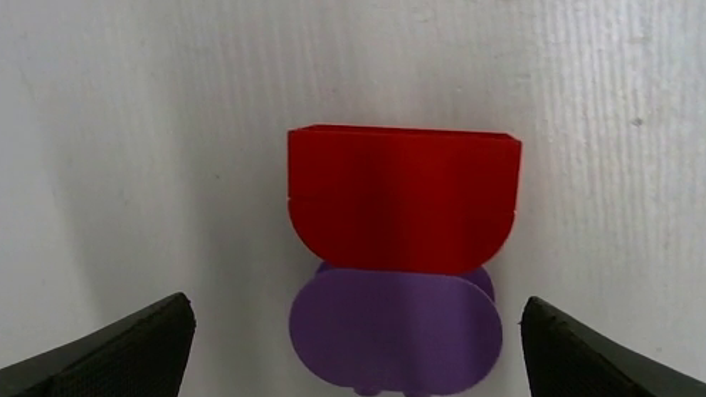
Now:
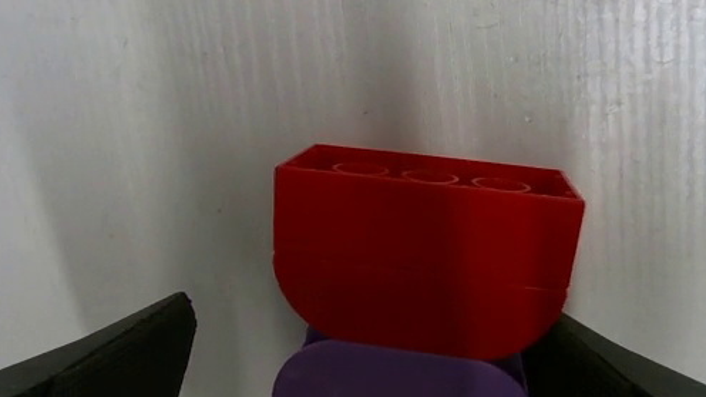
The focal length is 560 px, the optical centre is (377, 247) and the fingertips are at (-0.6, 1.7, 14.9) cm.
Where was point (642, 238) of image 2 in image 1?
[555, 181]
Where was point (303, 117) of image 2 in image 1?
[285, 99]
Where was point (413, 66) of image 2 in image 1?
[369, 53]
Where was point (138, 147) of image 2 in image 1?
[151, 129]
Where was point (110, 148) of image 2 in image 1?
[127, 132]
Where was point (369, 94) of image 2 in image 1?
[337, 78]
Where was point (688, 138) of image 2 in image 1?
[581, 101]
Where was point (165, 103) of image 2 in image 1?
[174, 91]
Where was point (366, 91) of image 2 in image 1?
[334, 76]
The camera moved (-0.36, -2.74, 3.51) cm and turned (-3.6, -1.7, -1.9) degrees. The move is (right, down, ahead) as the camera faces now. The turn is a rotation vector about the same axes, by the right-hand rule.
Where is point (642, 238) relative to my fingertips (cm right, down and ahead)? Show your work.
Same point in image 1: (555, 181)
Lens distortion: small
With the camera's turn undone = (555, 181) rotated by (3.6, 1.7, 1.9) degrees = (578, 151)
Shift in y = 151 − 238 = -87 px
Pixels from centre = 151 − 247 = -96 px
Depth = (focal length × move down − pixels from centre × move ahead) / shift = (560 × (-2.74) − (-96) × 3.51) / (-87) = (-1534.4 − (-336.96)) / (-87) = -1197.44 / (-87) = 13.8 cm
Right of the camera = (x − centre x) × depth / focal length = (642 − 377) × 13.8 / 560 = 6.5 cm
Down from the camera = (y − centre y) × depth / focal length = (238 − 247) × 13.8 / 560 = -0.2 cm
Offset = (right, down, depth) − fingertips = (6.5, -0.2, 13.8) − (-0.6, 1.7, 14.9) = (7.1, -1.9, -1.1) cm
Between the fingers? no
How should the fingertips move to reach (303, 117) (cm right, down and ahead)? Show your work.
Same point in image 1: (285, 99)
Lens distortion: small
With the camera's turn undone = (285, 99) rotated by (3.6, 1.7, 1.9) degrees = (306, 59)
Shift in y = 59 − 117 = -58 px
Pixels from centre = 59 − 247 = -188 px
Depth = (focal length × move down − pixels from centre × move ahead) / shift = (560 × (-2.74) − (-188) × 3.51) / (-58) = (-1534.4 − (-659.88)) / (-58) = -874.52 / (-58) = 15.1 cm
Right of the camera = (x − centre x) × depth / focal length = (303 − 377) × 15.1 / 560 = -2.0 cm
Down from the camera = (y − centre y) × depth / focal length = (117 − 247) × 15.1 / 560 = -3.5 cm
Offset = (right, down, depth) − fingertips = (-2.0, -3.5, 15.1) − (-0.6, 1.7, 14.9) = (-1.4, -5.2, 0.2) cm
Between the fingers? no
